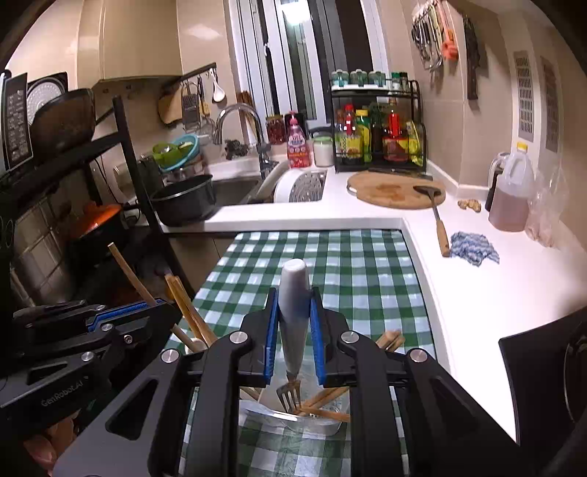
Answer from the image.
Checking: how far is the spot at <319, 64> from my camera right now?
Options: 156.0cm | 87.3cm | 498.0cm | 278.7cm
87.3cm
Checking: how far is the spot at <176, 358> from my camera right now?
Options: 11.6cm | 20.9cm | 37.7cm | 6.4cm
6.4cm
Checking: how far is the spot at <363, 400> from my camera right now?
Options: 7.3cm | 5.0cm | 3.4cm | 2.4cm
5.0cm
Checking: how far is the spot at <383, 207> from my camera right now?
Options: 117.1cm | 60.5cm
60.5cm
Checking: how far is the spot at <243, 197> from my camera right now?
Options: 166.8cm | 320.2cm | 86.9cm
86.9cm
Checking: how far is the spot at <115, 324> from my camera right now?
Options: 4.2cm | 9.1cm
9.1cm
